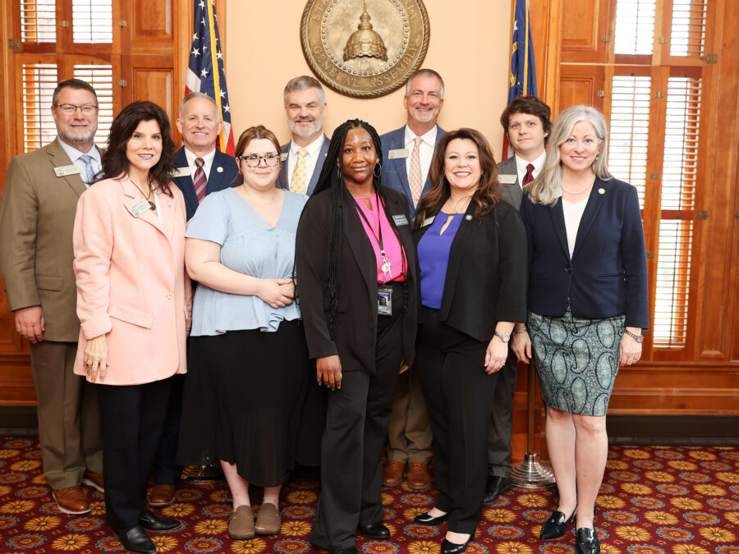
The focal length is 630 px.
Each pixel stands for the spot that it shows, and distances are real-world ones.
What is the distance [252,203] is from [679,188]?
301 centimetres

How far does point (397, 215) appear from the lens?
103 inches

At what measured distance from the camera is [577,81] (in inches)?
163

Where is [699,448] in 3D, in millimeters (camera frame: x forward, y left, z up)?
(3995, -2046, -1064)

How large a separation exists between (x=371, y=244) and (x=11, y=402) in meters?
3.09

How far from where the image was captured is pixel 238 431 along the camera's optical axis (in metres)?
2.67

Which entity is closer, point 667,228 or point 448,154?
point 448,154

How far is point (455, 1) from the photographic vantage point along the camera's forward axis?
4092 mm

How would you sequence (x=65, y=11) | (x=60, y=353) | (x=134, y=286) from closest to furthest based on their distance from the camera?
(x=134, y=286), (x=60, y=353), (x=65, y=11)

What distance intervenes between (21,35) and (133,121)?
212cm

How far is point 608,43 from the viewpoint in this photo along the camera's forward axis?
4.13 meters

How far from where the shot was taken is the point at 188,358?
2734mm

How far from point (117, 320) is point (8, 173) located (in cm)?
113

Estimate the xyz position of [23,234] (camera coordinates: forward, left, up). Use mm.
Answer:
(2907, 1631, 201)

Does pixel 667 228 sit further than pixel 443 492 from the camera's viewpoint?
Yes

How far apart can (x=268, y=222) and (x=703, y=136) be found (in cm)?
313

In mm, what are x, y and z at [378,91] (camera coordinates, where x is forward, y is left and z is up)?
(4072, -54, 1197)

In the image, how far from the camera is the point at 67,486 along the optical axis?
2.96 m

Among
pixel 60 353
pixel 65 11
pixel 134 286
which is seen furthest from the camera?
pixel 65 11

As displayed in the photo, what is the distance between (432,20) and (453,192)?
1870 millimetres

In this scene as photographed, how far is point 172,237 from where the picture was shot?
8.48 ft

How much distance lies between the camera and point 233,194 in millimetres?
2656

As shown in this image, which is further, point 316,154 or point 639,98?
point 639,98
